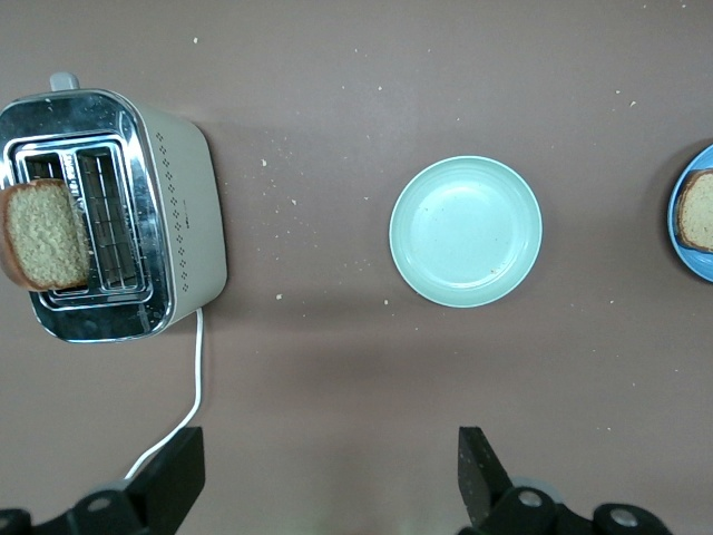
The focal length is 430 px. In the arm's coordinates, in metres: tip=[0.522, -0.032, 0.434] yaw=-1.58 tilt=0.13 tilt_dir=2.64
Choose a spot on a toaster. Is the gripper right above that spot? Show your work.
Toaster: at (183, 211)
Spot straight below the gripper: (372, 253)
Offset right in the picture: about -0.200 m
Offset up in the picture: about 0.069 m
Picture right, in the arm's axes = (cos(yaw), sin(yaw)) = (cos(-1.58), sin(-1.58)) = (-0.009, -1.000)
Picture up, in the arm's axes = (-sin(yaw), cos(yaw)) = (1.000, -0.009)
Move = offset right * picture right + offset up * picture up = -0.200 * (-0.009, -1.000) + 0.069 * (1.000, -0.009) = (0.071, 0.199) m
New position = tip + move = (0.522, -0.032) + (0.071, 0.199) = (0.593, 0.167) m
Distance to move = sqrt(0.071^2 + 0.199^2) = 0.211 m
Lined up (within 0.02 m)? 0.211 >= 0.02, so no
